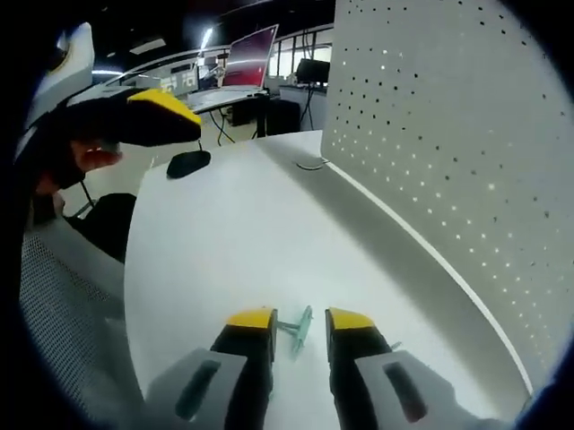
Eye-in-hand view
Find the depth of the spot at pixel (168, 232). Report lengths in centimeters. Return JSON.
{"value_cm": 21.6}
Find the depth of the spot at pixel (148, 290). Report lengths in centimeters. Return JSON.
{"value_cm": 15.2}
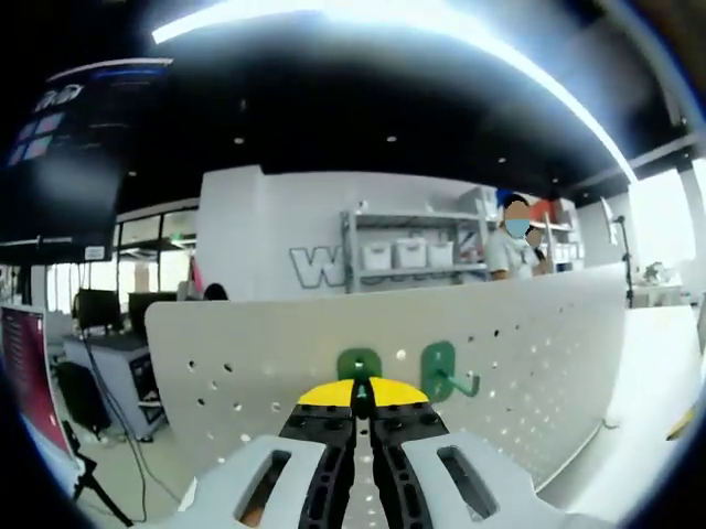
Find the depth of the spot at pixel (348, 93). Report lengths in centimeters. Return JSON.
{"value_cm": 164.1}
Find the depth of the spot at pixel (186, 320). Report lengths in centimeters. Return JSON.
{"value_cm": 11.0}
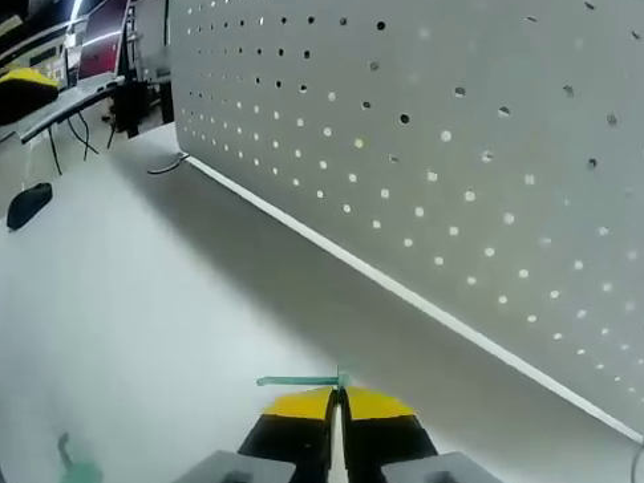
Find the depth of the spot at pixel (507, 372). Report lengths in centimeters. Return JSON.
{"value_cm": 16.0}
Find the depth of the spot at pixel (505, 427). Report lengths in centimeters. Return JSON.
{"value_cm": 12.8}
